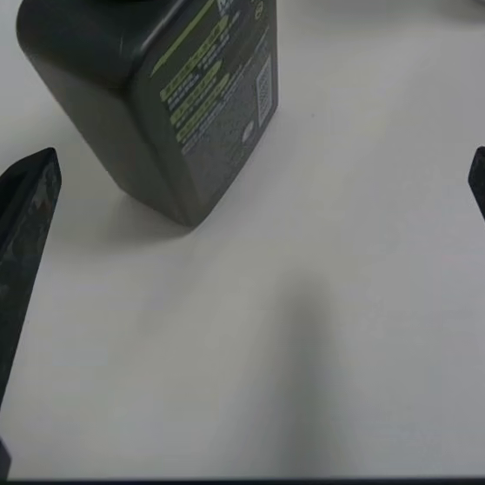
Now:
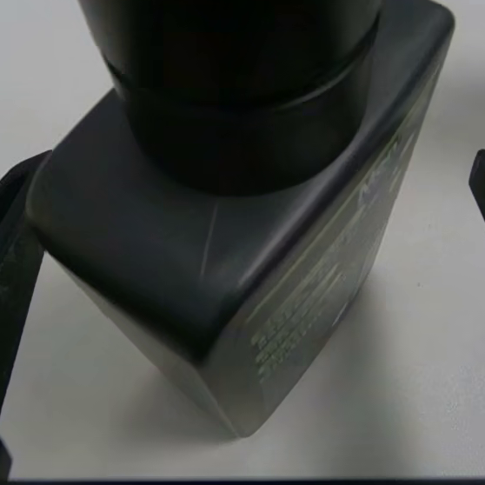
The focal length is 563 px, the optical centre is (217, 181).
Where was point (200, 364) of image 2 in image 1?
[125, 98]
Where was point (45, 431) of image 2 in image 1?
[44, 249]
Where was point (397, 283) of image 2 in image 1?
[298, 117]
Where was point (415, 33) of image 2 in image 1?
out of view
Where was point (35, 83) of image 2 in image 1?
out of view
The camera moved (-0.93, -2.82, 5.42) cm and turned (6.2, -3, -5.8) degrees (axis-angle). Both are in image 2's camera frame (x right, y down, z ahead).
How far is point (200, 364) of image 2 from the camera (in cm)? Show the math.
Match in image 1: (125, 98)
Lens distortion: small
Without the rotation = (125, 98) rotated by (-6.2, 3, 5.8) degrees = (161, 153)
Shift in y = 153 - 364 = -211 px
Pixels from centre = 153 - 181 = -28 px
Depth = (focal length · move down - pixels from centre · move ahead) / shift = (563 · (-2.82) - (-28) · 5.42) / (-211) = (-1587.66 - (-151.76)) / (-211) = -1435.9 / (-211) = 6.8 cm
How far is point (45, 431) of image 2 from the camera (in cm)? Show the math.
Match in image 1: (44, 249)
Lens distortion: small
Without the rotation = (44, 249) rotated by (-6.2, 3, 5.8) degrees = (64, 294)
Shift in y = 294 - 431 = -137 px
Pixels from centre = 294 - 181 = 113 px
Depth = (focal length · move down - pixels from centre · move ahead) / shift = (563 · (-2.82) - 113 · 5.42) / (-137) = (-1587.66 - 612.46) / (-137) = -2200.12 / (-137) = 16.1 cm
